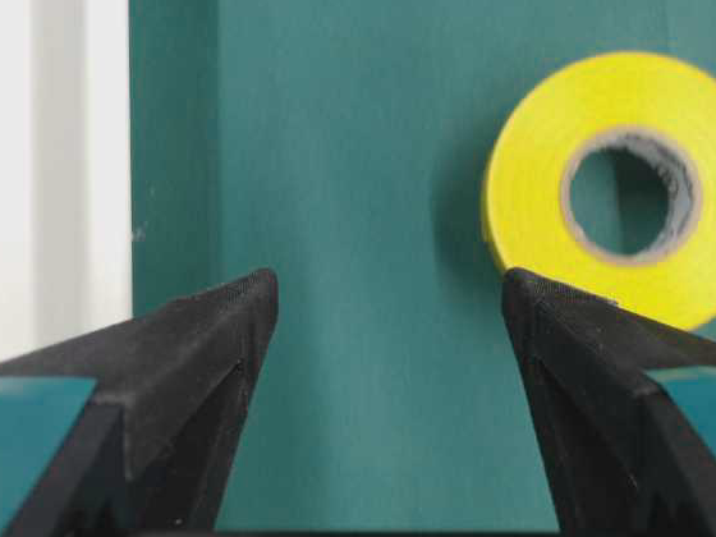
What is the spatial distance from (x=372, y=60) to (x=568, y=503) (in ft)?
0.477

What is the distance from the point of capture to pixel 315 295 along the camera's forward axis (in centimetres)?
22.9

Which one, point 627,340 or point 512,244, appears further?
point 512,244

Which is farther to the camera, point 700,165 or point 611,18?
point 611,18

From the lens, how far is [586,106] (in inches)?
8.31

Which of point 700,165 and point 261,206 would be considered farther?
point 261,206

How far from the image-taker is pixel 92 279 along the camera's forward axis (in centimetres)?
18.9

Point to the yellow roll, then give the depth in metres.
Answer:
(634, 184), 0.228 metres

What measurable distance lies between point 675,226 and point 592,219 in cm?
2.3

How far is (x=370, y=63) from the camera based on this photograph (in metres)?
0.232

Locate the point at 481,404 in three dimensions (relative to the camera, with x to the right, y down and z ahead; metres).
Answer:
(0.034, 0.038, 0.226)

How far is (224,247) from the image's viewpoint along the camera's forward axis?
23.1 centimetres

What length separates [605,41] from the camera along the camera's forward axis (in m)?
0.230

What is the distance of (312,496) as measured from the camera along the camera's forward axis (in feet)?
0.742

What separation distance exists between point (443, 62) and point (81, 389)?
6.39 inches

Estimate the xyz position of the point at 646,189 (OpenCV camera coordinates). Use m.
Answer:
(0.081, -0.022, 0.228)

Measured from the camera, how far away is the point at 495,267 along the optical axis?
0.748 feet

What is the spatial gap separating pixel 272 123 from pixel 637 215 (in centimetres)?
10.6
